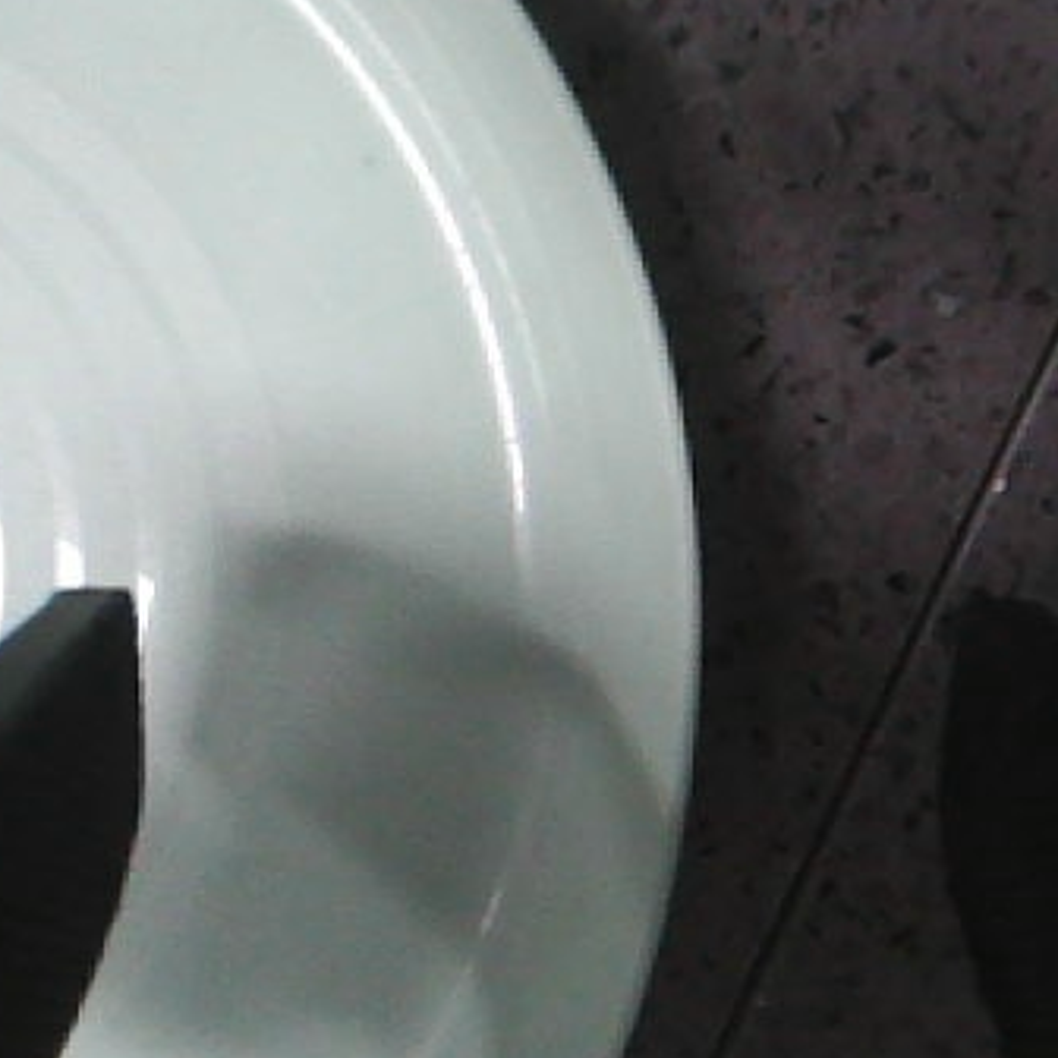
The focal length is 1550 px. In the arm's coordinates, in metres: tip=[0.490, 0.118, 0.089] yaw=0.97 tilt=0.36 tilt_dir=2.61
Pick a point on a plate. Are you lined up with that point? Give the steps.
Plate: pixel (77, 181)
Where the gripper would land: (555, 623)
Offset right in the image ≈ -0.049 m
Offset up in the image ≈ 0.042 m
Image right, in the arm's axes = (cos(yaw), sin(yaw)) = (cos(0.97), sin(0.97)) = (0.565, 0.825)
Image up, in the arm's axes = (-sin(yaw), cos(yaw)) = (-0.825, 0.565)
Move = offset right * image right + offset up * image up = -0.049 * (0.565, 0.825) + 0.042 * (-0.825, 0.565) = (-0.062, -0.017) m
Target = tip + move = (0.490, 0.118) + (-0.062, -0.017) = (0.428, 0.101) m
Distance to move = sqrt((-0.062)^2 + (-0.017)^2) = 0.064 m
Lined up (within 0.02 m)? 0.064 >= 0.02, so no
